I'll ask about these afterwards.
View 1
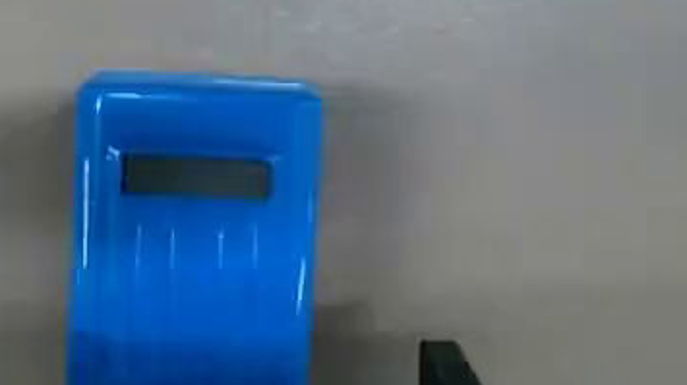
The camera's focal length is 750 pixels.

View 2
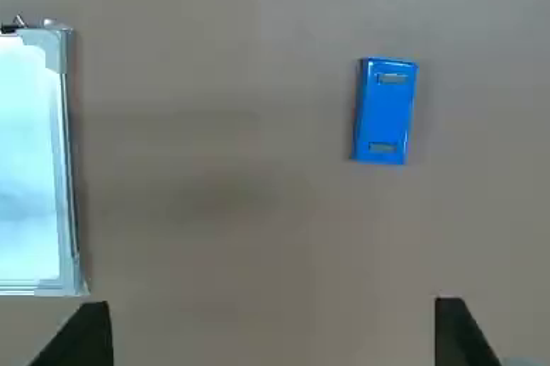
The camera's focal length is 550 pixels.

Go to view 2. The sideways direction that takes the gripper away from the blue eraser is left.
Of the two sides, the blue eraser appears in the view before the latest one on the left.
